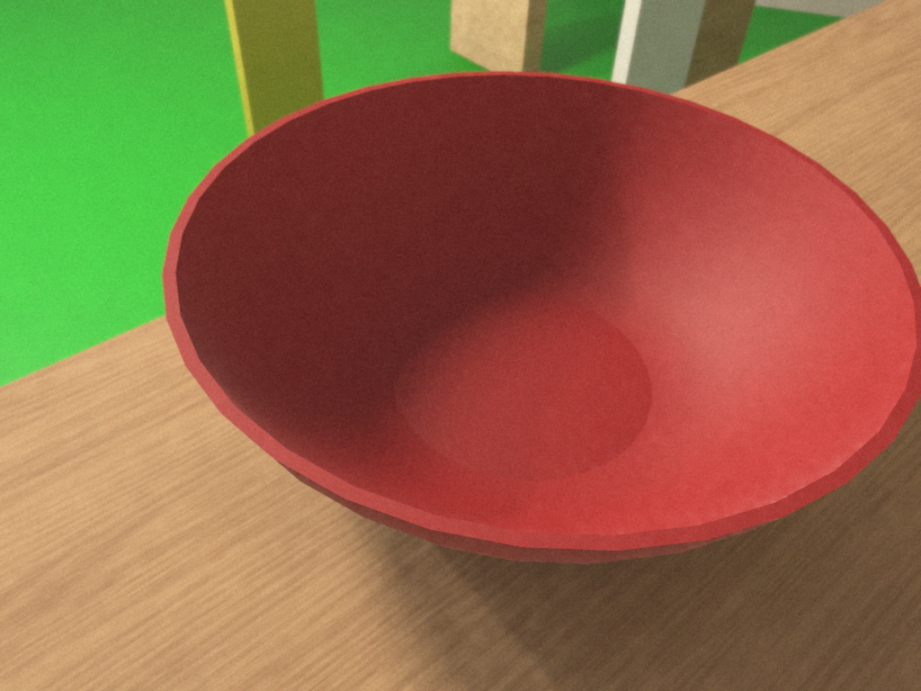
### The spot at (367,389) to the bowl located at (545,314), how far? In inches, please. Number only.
2.6

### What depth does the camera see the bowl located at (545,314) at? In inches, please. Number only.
9.9

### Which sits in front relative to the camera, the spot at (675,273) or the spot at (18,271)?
spot at (675,273)

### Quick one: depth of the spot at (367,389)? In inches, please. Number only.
8.8

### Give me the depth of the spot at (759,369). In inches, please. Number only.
8.5

